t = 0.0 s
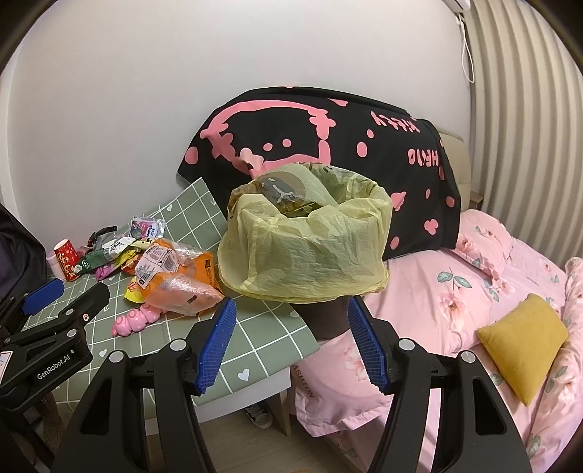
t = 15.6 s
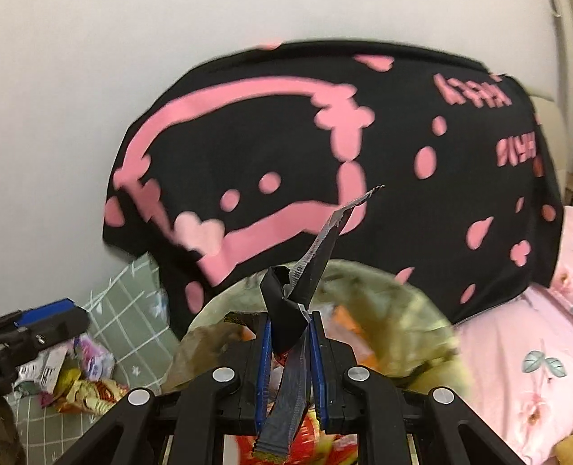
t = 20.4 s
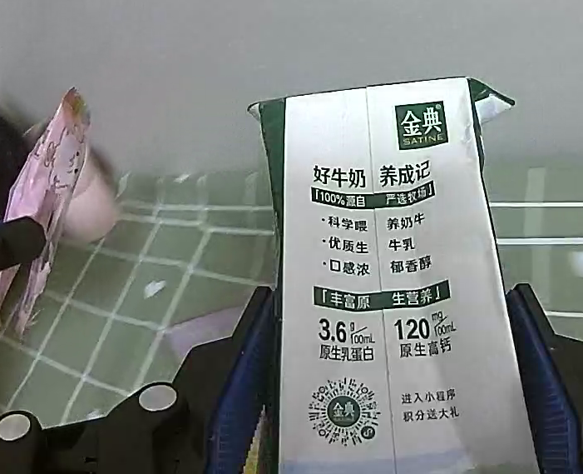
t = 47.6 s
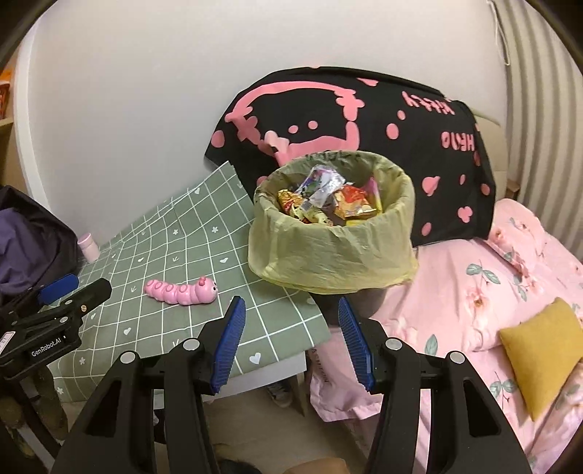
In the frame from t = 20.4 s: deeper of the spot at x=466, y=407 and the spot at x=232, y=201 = The spot at x=232, y=201
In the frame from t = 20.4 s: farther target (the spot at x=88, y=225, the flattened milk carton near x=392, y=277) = The spot at x=88, y=225
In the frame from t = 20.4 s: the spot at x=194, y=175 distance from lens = 39.5 cm
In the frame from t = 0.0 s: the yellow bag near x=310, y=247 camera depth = 23.7 cm
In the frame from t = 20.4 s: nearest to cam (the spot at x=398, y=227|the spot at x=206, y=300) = The spot at x=398, y=227
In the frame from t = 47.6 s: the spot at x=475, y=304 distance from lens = 39.7 cm
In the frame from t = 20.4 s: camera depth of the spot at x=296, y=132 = 13.5 cm
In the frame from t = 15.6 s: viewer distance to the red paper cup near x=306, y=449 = 15.2 cm
